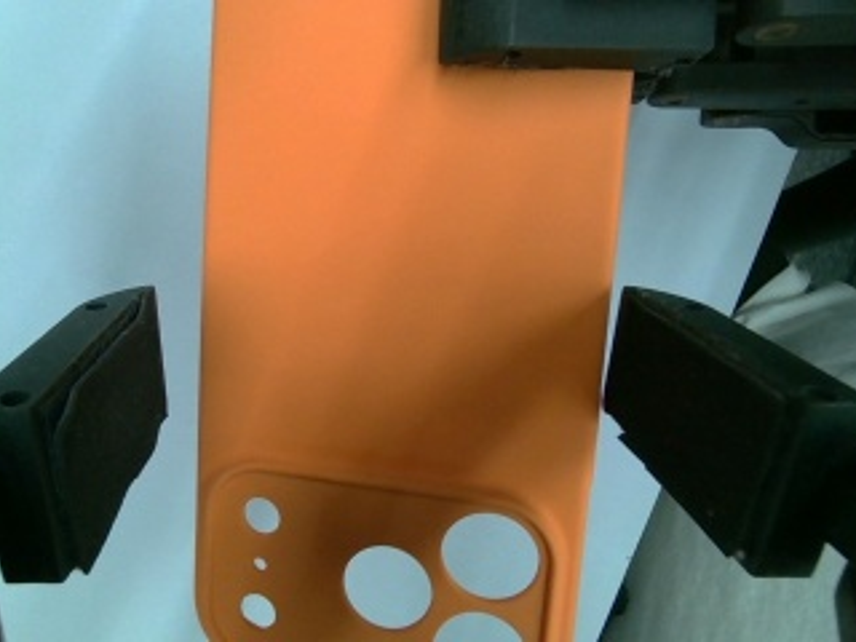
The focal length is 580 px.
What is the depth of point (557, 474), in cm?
10.1
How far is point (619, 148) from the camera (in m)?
0.095
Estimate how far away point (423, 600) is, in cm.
21.8
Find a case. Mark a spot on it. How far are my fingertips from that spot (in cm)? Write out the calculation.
Where the fingertips would meet: at (402, 331), depth ≈ 11.2 cm
Case: at (413, 295), depth ≈ 10.1 cm
Ahead = object depth - fingertip depth = 10.1 - 11.2 = -1.1 cm
Right of the fingertips ≈ 0.1 cm
Down from the fingertips ≈ -0.6 cm
Distance = sqrt(ahead^2 + right^2 + down^2) = sqrt((-1.1)^2 + 0.1^2 + (-0.6)^2) = 1.3 cm
